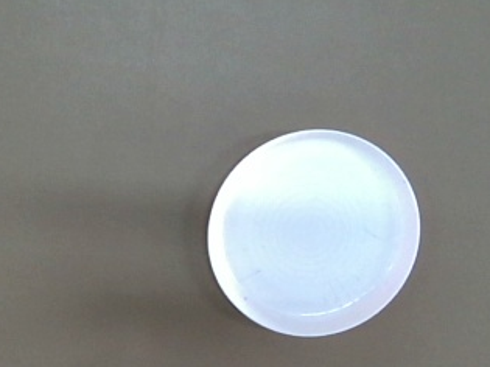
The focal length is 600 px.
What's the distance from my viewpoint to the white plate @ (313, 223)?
536 mm

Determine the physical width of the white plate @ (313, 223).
186 mm

